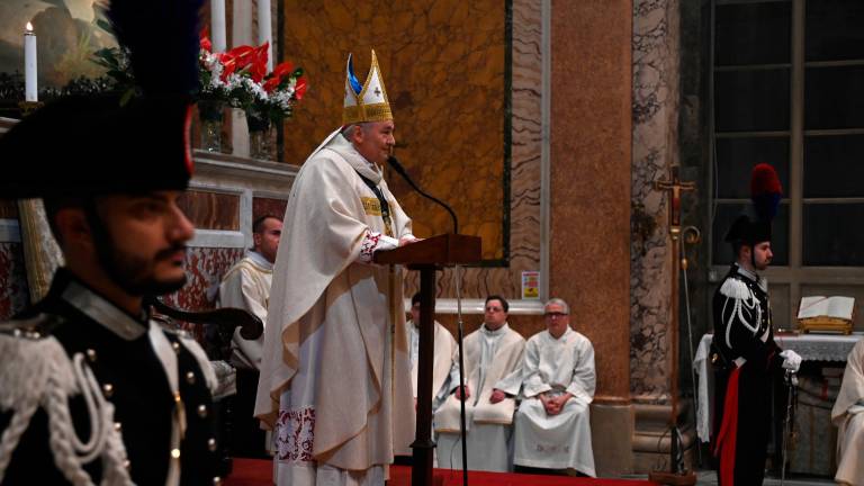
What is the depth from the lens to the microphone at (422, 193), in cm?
927.3
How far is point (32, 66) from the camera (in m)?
9.84
